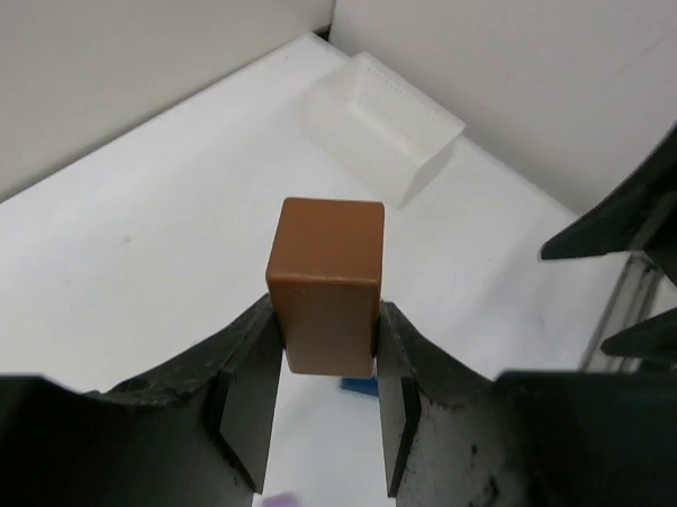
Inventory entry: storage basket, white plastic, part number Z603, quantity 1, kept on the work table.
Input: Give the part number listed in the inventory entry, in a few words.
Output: Z603
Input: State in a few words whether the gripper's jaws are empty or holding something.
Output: Holding something
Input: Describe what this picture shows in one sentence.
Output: A dark gripper holds a brown block above a white surface, with a white basket near the wall behind it.
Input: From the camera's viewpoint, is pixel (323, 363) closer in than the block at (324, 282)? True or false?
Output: false
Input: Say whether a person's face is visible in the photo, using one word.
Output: No
